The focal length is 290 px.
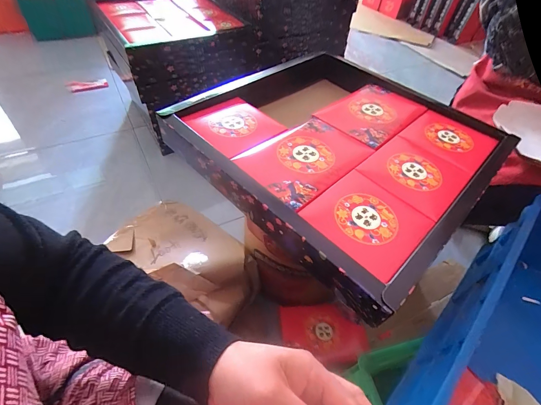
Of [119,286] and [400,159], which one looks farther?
[400,159]

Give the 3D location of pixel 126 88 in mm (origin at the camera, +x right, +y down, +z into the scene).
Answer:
(-666, -528, 1347)

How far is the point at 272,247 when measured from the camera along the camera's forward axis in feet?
1.901

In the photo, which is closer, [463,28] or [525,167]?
[525,167]

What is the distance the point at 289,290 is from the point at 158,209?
1.278ft

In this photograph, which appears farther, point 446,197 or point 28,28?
point 28,28

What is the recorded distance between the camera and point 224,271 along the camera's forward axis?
2.008ft

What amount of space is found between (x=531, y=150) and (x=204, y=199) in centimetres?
107.4

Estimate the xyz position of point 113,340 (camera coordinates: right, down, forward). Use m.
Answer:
(-0.138, 0.122, 0.258)

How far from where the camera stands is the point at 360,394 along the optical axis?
223mm

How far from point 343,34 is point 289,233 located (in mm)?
1214

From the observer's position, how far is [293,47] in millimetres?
1270

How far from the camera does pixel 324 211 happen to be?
40.1cm

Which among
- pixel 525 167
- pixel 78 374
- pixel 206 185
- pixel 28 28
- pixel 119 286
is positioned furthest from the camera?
pixel 28 28

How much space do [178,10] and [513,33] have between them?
44.89 inches

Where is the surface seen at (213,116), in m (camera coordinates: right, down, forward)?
(-0.096, -0.147, 0.496)

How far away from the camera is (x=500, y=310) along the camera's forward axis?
1.723ft

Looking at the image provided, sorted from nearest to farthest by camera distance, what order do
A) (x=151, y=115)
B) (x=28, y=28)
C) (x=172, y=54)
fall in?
(x=172, y=54) < (x=151, y=115) < (x=28, y=28)

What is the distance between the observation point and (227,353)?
21.7 centimetres

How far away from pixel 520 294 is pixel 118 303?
0.649 meters

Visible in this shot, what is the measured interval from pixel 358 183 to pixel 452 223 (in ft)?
0.412

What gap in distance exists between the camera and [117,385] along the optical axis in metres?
0.294

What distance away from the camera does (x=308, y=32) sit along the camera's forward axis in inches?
49.01
